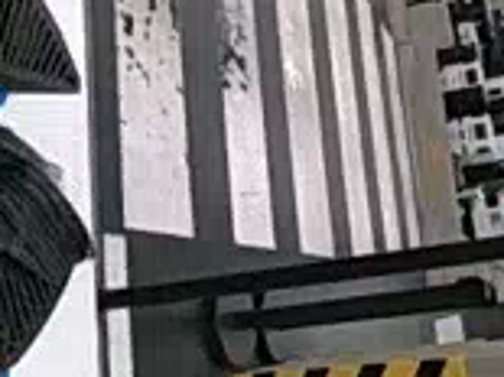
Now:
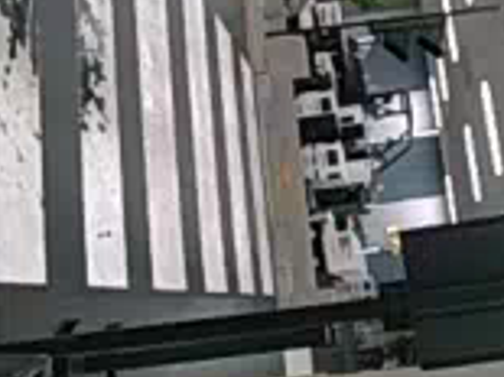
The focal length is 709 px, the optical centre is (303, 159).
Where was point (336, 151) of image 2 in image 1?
[484, 124]
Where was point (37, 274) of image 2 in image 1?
[184, 227]
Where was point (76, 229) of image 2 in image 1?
[222, 186]
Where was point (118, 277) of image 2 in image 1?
[265, 238]
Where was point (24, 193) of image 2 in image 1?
[168, 146]
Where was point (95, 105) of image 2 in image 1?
[237, 64]
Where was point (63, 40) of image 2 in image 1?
out of view
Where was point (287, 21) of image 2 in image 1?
out of view
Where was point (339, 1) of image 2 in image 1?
out of view
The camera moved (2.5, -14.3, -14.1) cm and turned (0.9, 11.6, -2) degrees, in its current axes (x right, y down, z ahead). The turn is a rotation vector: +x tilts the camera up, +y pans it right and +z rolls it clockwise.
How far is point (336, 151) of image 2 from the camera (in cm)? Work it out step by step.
In image 1: (484, 124)
Lens distortion: small
With the camera's turn undone = (484, 124) rotated by (-0.9, -11.6, 2) degrees = (338, 140)
Disparity in y = 140 - 151 = -11 px
Pixels from centre = 140 - 159 = -19 px
Depth = (focal length · move down - pixels from centre · move ahead) / disparity = (709 · (-14.3) - (-19) · (-14.1)) / (-11) = (-10138.7 - 267.9) / (-11) = -10406.6 / (-11) = 946.1 cm
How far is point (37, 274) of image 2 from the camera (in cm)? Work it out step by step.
In image 1: (184, 227)
Lens distortion: small
With the camera's turn undone = (184, 227) rotated by (-0.9, -11.6, 2) degrees = (26, 235)
Disparity in y = 235 - 274 = -39 px
Pixels from centre = 235 - 159 = 76 px
Depth = (focal length · move down - pixels from centre · move ahead) / disparity = (709 · (-14.3) - 76 · (-14.1)) / (-39) = (-10138.7 - (-1071.6)) / (-39) = -9067.1 / (-39) = 232.5 cm
